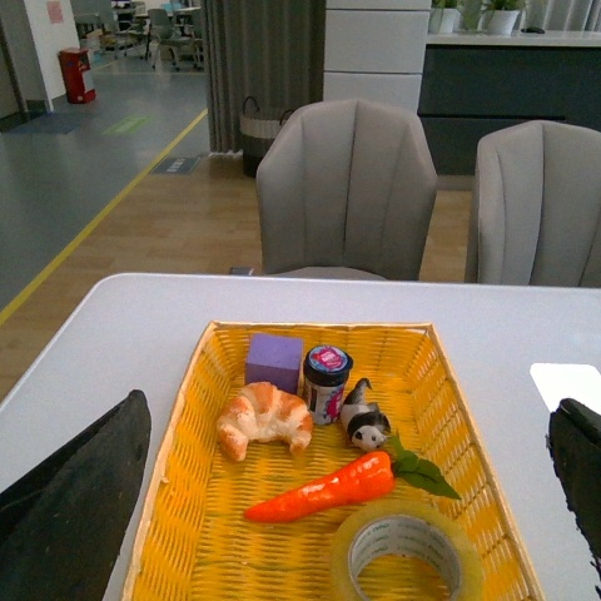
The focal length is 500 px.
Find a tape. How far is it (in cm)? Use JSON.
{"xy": [410, 529], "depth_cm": 40.0}
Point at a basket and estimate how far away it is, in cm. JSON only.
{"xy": [195, 547], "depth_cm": 41.5}
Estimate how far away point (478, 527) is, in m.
0.41
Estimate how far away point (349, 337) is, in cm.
60.8
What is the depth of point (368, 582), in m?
0.40
